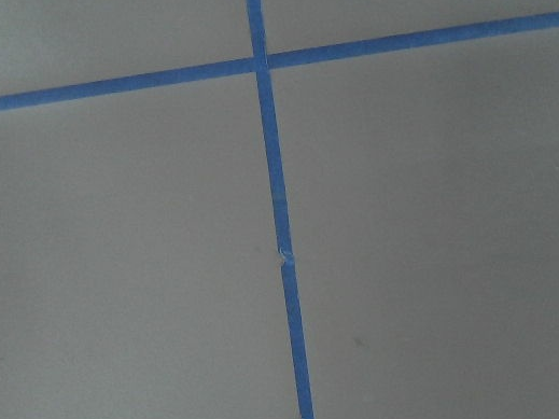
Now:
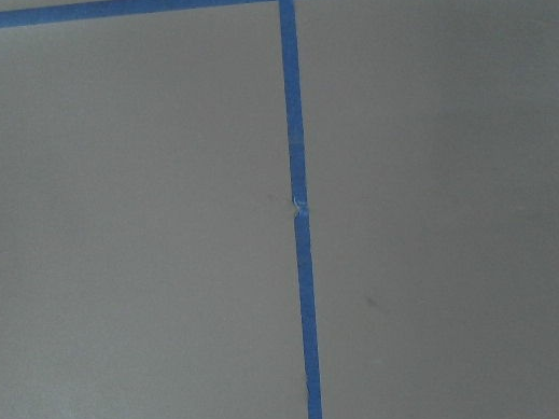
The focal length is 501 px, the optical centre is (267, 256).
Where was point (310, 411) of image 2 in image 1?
out of view
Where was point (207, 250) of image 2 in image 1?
[201, 300]
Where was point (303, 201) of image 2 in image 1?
[288, 251]
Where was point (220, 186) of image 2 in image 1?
[210, 241]
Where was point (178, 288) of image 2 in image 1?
[176, 336]
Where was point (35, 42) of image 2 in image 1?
[37, 119]
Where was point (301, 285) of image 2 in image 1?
[290, 330]
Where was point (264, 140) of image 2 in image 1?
[249, 197]
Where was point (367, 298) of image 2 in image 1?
[353, 339]
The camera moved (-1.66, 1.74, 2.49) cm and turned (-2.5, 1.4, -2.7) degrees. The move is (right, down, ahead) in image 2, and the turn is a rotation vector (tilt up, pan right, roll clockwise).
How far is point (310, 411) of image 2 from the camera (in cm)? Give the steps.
In image 1: out of view, so can't triangulate
Depth by eye ≈ 34.2 cm
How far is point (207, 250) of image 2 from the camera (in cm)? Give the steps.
In image 1: (201, 300)
Lens distortion: small
With the camera's turn undone = (201, 300) rotated by (2.5, -1.4, 2.7) degrees = (187, 275)
Shift in y = 275 − 250 = 25 px
Pixels from centre = 275 − 256 = 19 px
Depth = (focal length × move down − pixels from centre × move ahead) / shift = (501 × 1.74 − 19 × 2.49) / 25 = (871.74 − 47.31) / 25 = 824.43 / 25 = 33.0 cm
